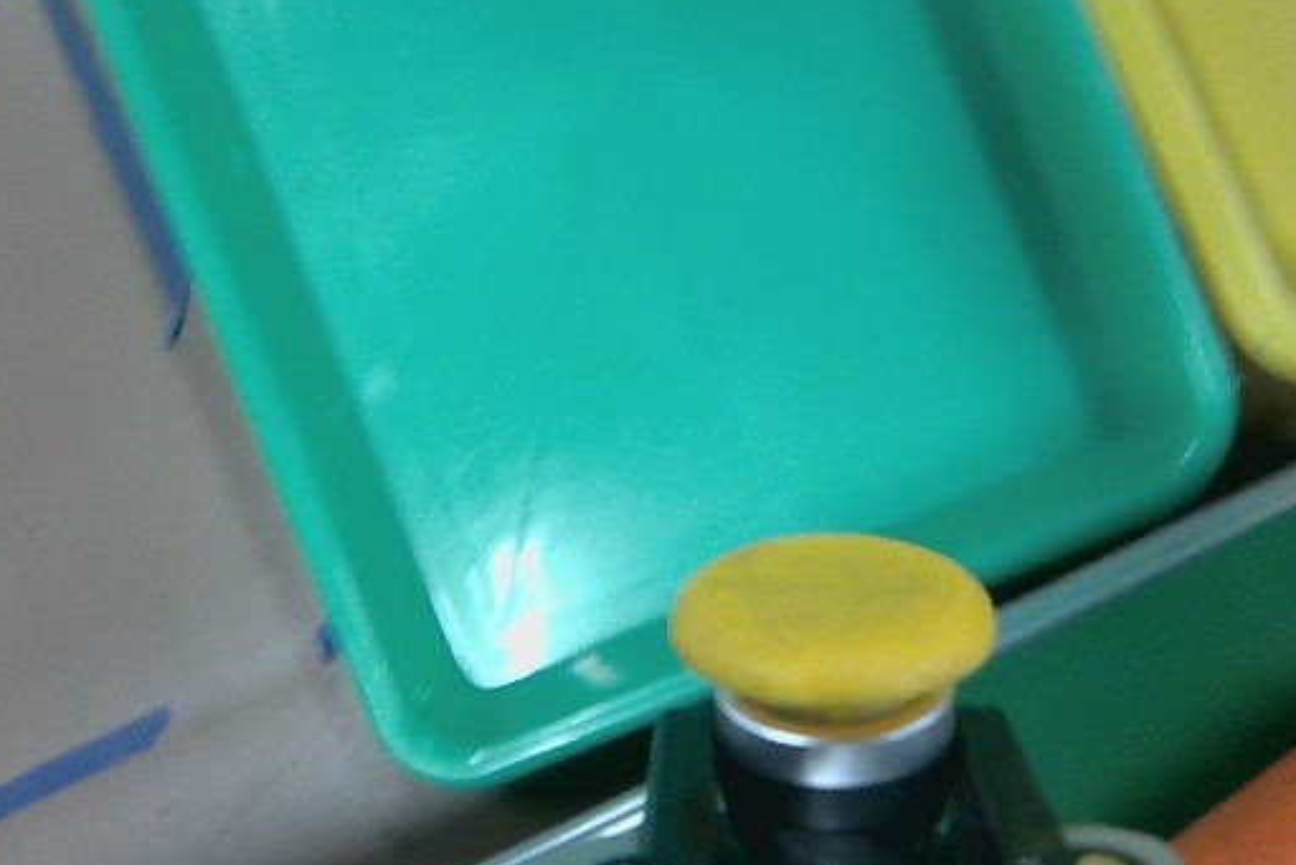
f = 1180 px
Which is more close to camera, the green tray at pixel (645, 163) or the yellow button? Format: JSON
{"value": "yellow button"}
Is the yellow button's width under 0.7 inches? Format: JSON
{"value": false}
